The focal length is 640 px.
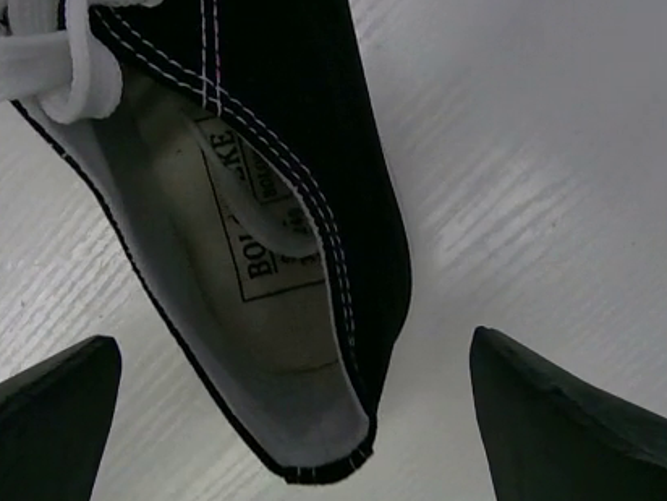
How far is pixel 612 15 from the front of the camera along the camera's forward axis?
0.18 meters

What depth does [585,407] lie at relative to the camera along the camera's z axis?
0.10 metres

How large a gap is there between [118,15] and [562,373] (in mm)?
99

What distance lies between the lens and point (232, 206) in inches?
5.95

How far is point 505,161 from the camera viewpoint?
18.7 cm

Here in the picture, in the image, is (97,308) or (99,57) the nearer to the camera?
(99,57)

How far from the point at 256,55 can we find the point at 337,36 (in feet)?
0.09

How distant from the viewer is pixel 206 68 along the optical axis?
0.12 m

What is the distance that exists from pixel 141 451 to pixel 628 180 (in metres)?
0.17

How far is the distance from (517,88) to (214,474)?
0.493 ft

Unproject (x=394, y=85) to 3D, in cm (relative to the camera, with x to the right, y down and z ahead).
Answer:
(1.7, -4.6, 18.2)

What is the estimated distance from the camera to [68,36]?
0.10 m

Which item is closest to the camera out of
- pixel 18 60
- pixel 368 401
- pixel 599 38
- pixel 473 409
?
pixel 18 60

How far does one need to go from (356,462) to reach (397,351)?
0.08m

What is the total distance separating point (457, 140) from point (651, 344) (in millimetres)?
90

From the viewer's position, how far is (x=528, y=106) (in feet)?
0.60

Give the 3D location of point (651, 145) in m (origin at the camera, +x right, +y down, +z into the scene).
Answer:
(0.093, -0.031, 0.188)

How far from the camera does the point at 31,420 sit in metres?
0.10

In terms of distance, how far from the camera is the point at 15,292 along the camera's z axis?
0.19m

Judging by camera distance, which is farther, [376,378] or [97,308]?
[97,308]

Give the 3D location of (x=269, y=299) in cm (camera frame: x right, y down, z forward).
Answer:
(-1.5, 1.1, 14.8)

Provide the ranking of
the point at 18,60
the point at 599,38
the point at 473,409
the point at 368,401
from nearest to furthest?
the point at 18,60
the point at 368,401
the point at 599,38
the point at 473,409

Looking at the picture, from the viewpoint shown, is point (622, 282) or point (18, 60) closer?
point (18, 60)
